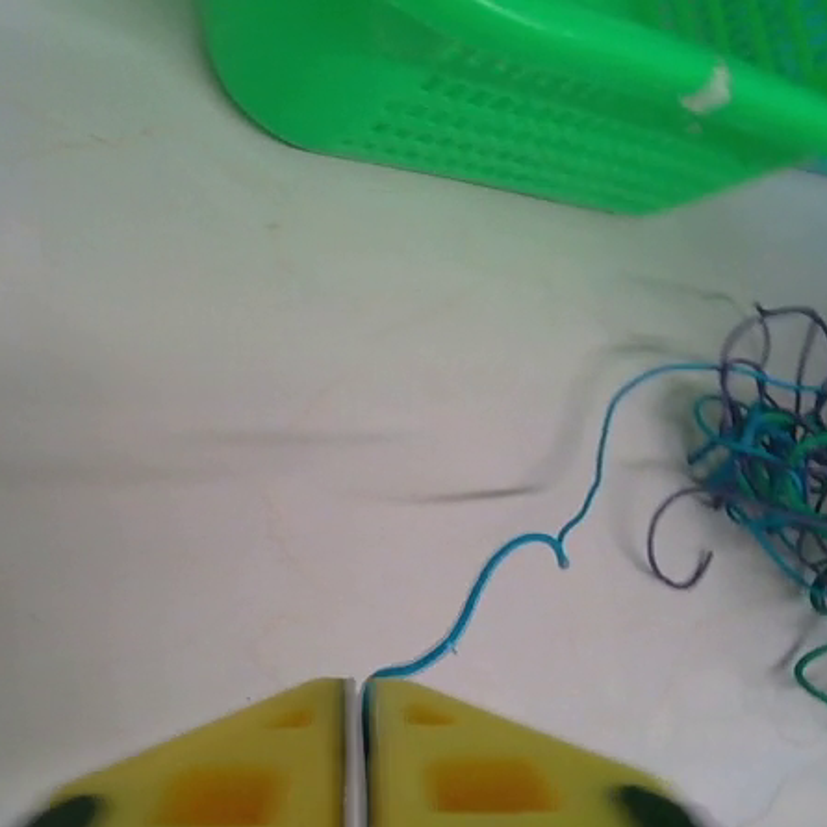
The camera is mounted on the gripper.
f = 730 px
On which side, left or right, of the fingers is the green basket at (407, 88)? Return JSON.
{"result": "right"}
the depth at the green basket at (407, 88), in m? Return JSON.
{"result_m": 0.175}
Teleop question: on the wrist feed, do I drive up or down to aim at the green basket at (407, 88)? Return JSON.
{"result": "up"}
